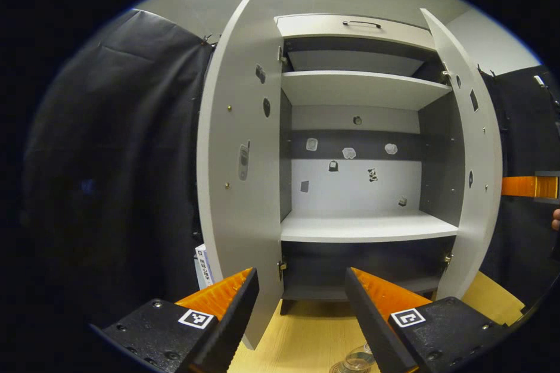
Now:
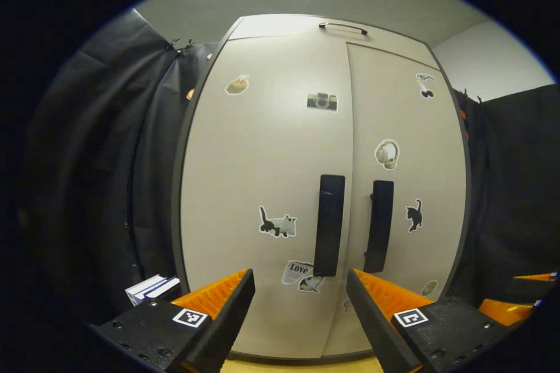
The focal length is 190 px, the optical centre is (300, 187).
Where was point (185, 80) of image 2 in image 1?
hidden
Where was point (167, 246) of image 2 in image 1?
hidden
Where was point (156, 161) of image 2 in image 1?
hidden
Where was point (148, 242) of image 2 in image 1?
hidden
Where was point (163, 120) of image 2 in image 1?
hidden
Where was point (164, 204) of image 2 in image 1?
hidden
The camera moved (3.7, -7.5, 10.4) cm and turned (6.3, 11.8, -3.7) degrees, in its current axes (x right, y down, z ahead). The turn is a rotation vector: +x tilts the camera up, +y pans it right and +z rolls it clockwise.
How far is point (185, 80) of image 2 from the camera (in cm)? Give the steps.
Same point in image 1: hidden, so can't triangulate
Depth by eye ≈ 54.6 cm
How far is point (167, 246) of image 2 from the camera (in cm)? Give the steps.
Same point in image 1: hidden, so can't triangulate
Depth by eye ≈ 56.1 cm
